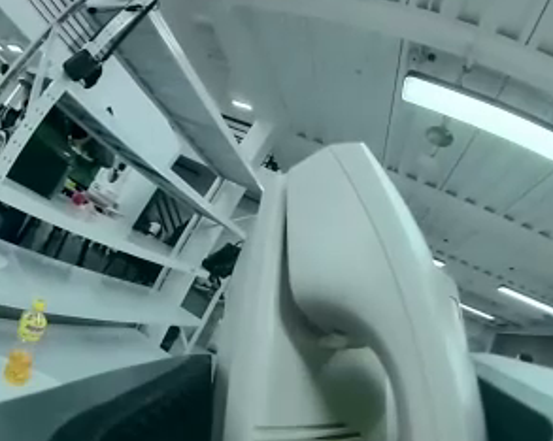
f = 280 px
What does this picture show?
A close-up, tilted view of a large pale object with a curved arm-like part, beside white shelving and under a ceiling with strip lights.
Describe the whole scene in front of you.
A large, smooth pale object with a curved arm-like part and a recess fills the middle of the view, with dark gripper parts at the lower edges. To the left are white metal shelves, with a yellow bottle-like item and an orange item on one of them. Overhead is a pale industrial ceiling with long strip lights.
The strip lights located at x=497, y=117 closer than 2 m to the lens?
Yes.
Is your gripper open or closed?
Open, with its jaws apart.
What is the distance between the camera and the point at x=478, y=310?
4.8 m.
